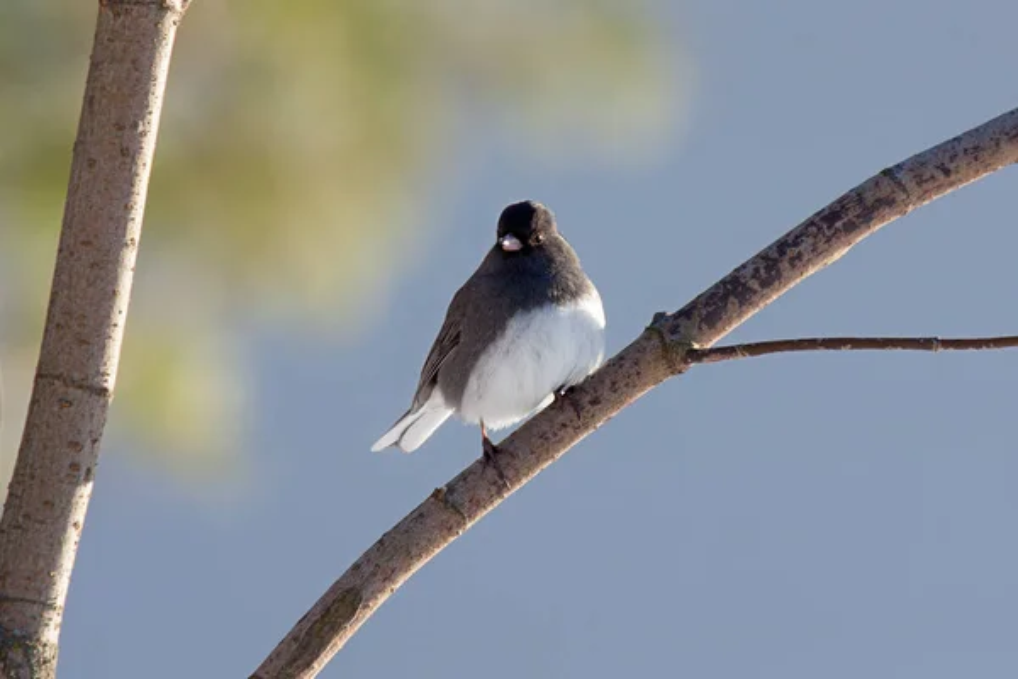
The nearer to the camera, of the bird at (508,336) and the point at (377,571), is the point at (377,571).
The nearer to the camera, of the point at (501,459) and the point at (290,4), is the point at (501,459).
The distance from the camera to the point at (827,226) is 651mm.
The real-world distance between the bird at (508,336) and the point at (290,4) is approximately 295mm.
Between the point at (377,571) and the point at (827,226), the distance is 182mm.
